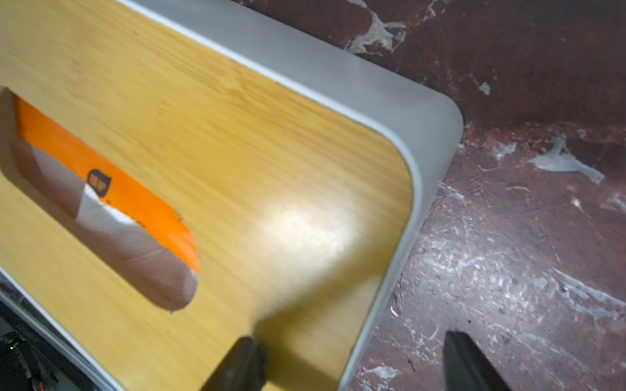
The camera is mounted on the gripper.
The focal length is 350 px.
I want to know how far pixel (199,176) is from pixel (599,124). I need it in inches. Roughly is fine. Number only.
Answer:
6
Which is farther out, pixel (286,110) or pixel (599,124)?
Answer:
pixel (599,124)
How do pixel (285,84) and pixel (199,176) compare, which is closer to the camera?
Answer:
pixel (285,84)
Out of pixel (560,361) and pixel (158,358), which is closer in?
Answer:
pixel (158,358)
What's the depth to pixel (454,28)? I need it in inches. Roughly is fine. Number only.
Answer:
5
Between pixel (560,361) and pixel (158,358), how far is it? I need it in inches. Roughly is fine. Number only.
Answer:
6
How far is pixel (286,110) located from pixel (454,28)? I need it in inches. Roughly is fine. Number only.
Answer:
4
